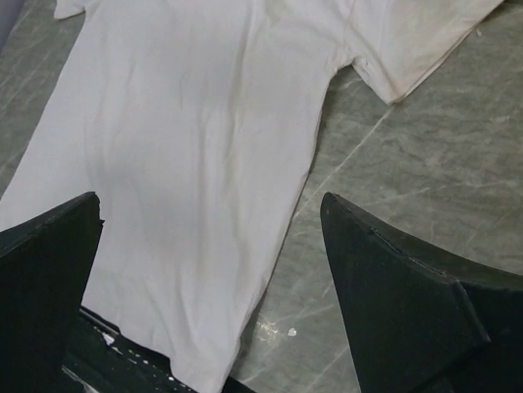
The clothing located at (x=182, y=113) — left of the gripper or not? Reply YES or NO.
YES

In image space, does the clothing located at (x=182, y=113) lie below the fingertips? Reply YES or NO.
NO

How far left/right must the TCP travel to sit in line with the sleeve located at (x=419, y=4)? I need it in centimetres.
Right 22.2 centimeters

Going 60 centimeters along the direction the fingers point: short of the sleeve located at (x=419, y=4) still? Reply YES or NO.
NO

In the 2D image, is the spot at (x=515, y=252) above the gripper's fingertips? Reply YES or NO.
NO

